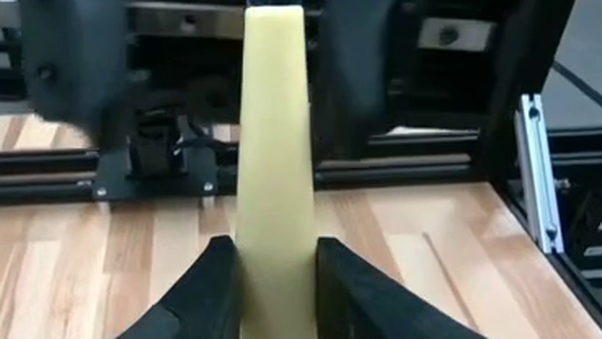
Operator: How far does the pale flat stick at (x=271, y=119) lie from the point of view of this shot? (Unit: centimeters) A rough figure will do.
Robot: 11 cm
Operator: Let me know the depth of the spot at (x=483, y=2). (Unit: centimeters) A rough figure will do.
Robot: 17 cm
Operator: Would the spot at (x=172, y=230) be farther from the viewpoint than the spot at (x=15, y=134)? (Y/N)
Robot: N
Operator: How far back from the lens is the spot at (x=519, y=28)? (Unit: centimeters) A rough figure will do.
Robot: 17 cm
